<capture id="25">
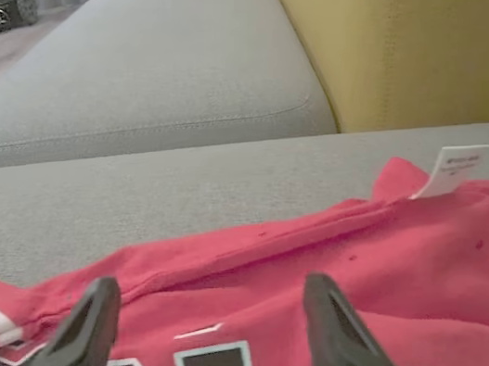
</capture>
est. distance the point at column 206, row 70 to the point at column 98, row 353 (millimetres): 613
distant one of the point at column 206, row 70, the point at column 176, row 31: point at column 176, row 31
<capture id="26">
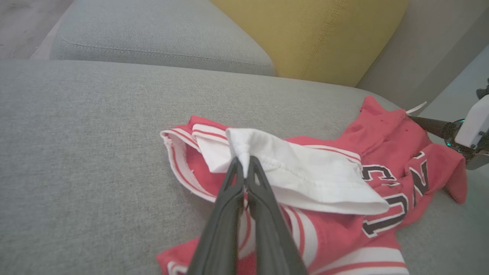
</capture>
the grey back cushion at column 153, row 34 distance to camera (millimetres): 419
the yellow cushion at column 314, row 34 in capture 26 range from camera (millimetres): 510
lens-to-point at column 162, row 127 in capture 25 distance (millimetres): 586
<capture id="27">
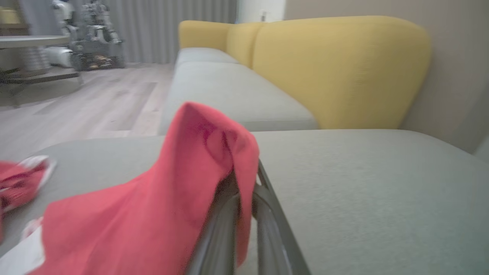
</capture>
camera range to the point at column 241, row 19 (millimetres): 2914
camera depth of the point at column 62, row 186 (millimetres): 260
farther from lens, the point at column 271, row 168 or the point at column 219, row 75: point at column 219, row 75
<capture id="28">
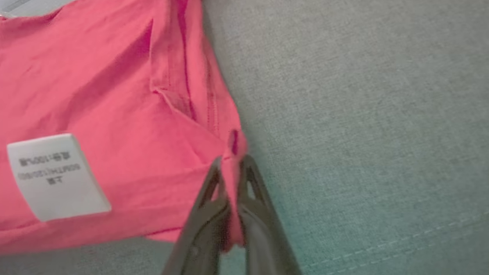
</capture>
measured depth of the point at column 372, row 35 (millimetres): 197
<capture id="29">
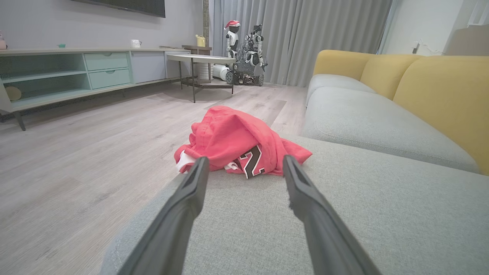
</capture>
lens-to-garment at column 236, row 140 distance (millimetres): 333
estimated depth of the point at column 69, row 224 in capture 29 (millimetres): 633
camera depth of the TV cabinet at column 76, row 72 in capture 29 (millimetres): 1433
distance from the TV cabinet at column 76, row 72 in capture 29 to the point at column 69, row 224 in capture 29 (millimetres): 1381
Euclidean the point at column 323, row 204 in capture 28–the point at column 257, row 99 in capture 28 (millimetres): 81
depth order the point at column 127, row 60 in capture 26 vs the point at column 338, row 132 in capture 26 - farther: point at column 127, row 60 in capture 26
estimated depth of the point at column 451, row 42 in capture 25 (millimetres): 494
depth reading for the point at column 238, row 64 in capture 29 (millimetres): 3315
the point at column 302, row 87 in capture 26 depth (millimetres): 372
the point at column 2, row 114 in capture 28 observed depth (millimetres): 243
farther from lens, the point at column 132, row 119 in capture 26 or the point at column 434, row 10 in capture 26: point at column 434, row 10 in capture 26
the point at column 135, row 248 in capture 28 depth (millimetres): 178
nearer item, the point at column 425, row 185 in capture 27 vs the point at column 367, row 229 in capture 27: point at column 367, row 229 in capture 27
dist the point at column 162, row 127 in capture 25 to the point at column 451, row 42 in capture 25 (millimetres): 329
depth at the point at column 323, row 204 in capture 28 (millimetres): 163
